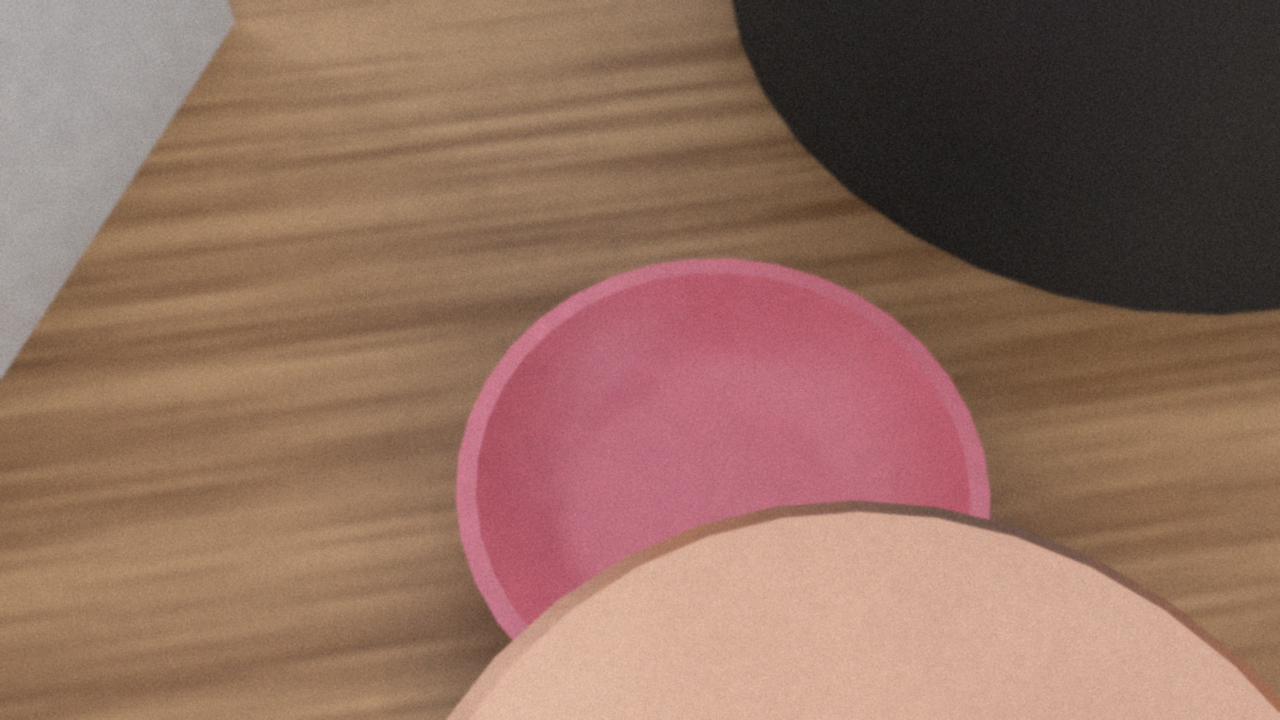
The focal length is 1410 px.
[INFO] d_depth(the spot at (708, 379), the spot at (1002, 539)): 12.5cm.
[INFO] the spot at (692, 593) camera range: 11.1cm.
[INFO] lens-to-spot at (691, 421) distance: 23.5cm.
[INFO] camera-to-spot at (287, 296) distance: 25.3cm.
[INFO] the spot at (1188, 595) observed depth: 22.4cm.
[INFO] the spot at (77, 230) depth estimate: 25.4cm.
